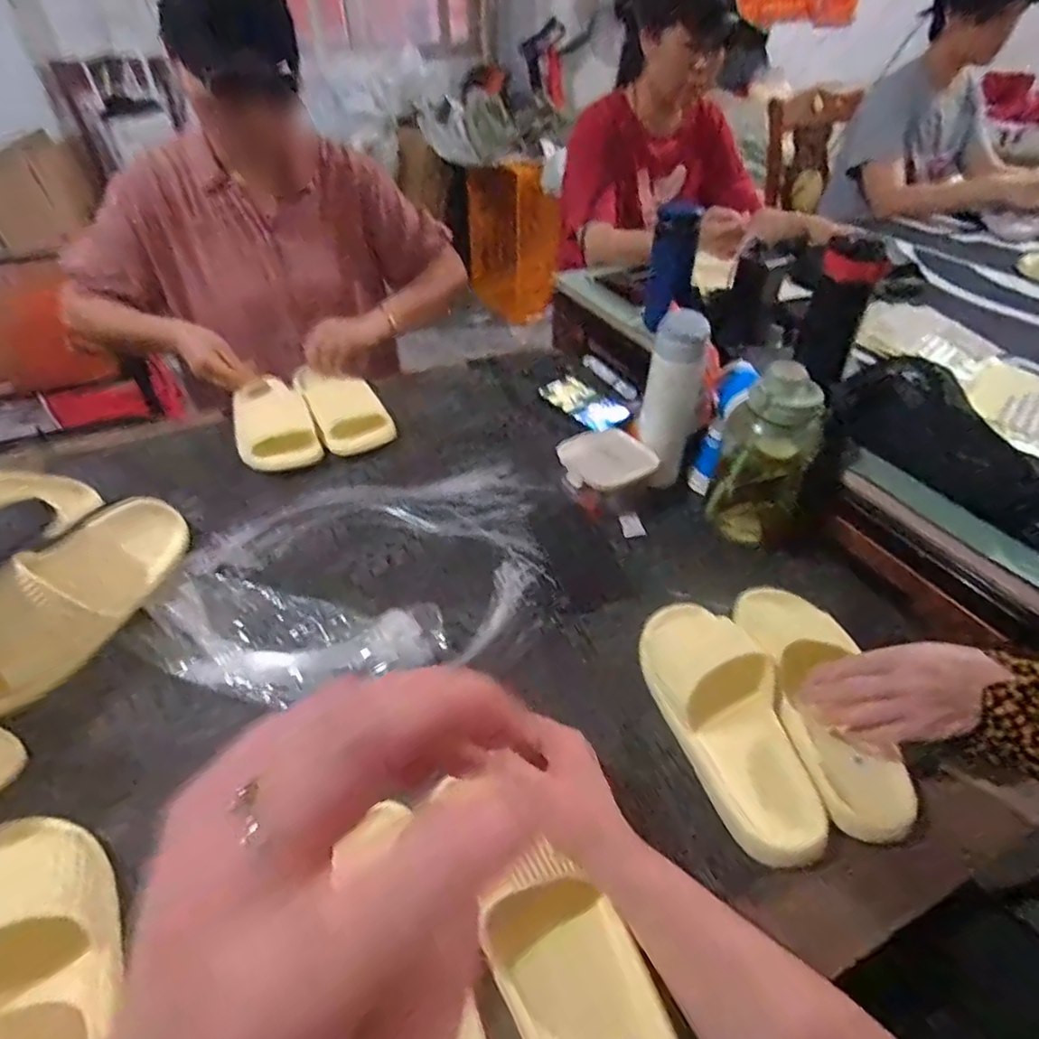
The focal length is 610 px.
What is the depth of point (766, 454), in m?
0.66
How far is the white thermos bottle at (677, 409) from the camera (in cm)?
78.6
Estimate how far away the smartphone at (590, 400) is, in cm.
99.0
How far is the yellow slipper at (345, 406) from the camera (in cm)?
95.6
